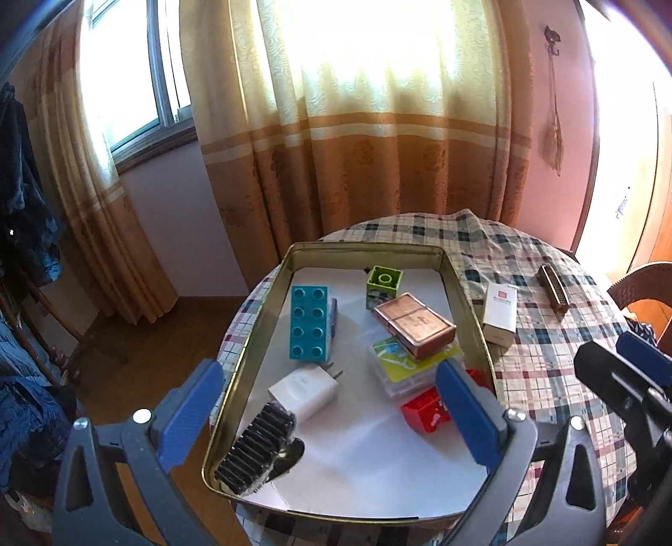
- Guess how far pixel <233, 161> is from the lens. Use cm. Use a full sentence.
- Relative to the camera, pixel <233, 161> sits at a depth of 60.1 cm.
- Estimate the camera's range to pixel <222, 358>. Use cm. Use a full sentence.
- The distance from the camera to pixel <222, 358> is 25.3 cm.
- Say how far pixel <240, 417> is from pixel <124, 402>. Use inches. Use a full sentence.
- A straight line from pixel <240, 417> to pixel <124, 402> would be 44.8 in long.
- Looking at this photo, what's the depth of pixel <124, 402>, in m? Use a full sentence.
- The estimated depth of pixel <124, 402> from the camera is 0.804 m.
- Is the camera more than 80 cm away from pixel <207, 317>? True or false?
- True
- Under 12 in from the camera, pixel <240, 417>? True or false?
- True
